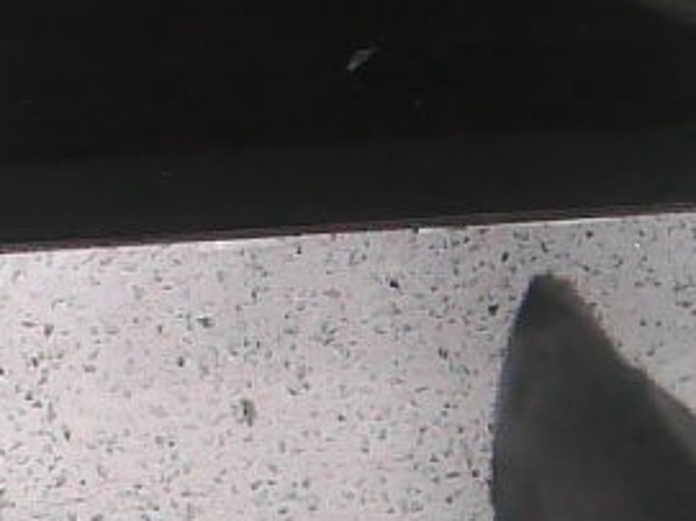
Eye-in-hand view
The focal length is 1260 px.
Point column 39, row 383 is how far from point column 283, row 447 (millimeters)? 59
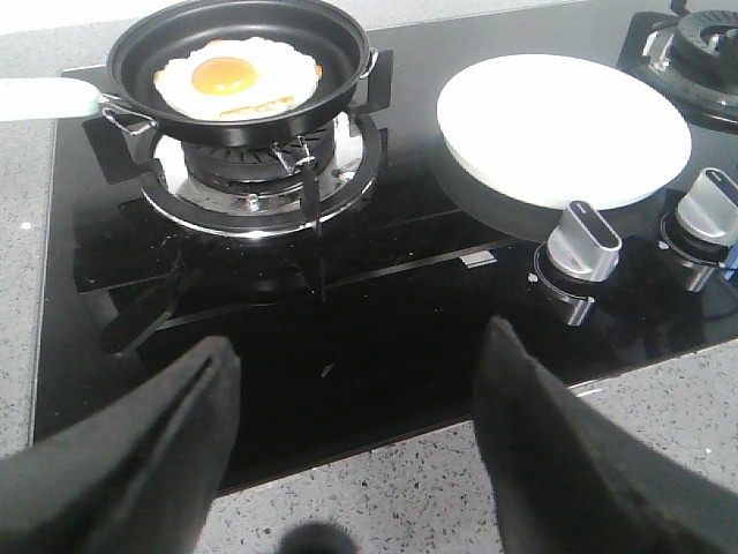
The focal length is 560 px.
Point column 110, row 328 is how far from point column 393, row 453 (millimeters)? 173
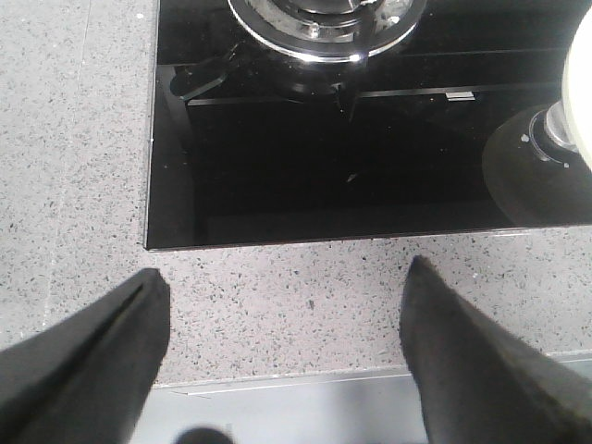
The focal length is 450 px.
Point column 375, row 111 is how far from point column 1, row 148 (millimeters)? 281
